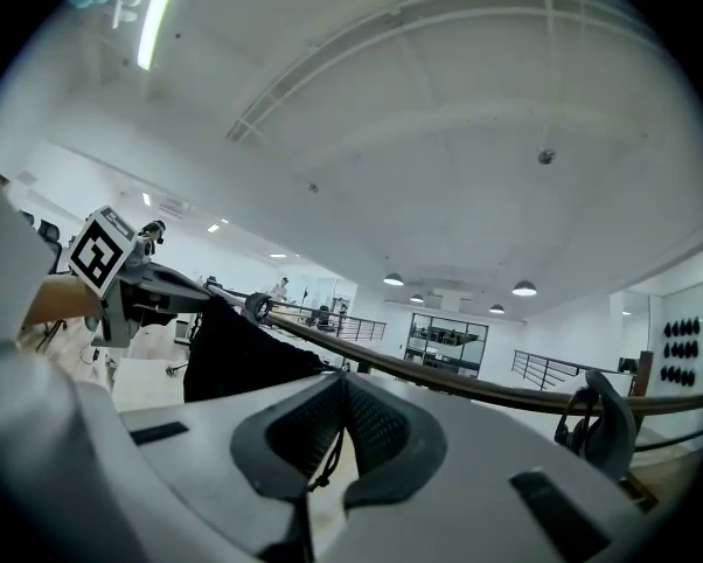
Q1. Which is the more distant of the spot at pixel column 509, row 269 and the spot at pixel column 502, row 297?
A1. the spot at pixel column 502, row 297

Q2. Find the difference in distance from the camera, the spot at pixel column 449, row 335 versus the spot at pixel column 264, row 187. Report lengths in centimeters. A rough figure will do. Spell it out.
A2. three hundred forty-one centimetres

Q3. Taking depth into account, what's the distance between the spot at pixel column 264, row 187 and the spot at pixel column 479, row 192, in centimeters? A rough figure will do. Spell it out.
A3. three hundred fifty-nine centimetres

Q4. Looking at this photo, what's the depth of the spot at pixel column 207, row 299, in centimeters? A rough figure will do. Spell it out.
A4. twenty centimetres

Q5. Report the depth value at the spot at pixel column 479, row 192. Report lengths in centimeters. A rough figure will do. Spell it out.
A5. two hundred thirty-five centimetres

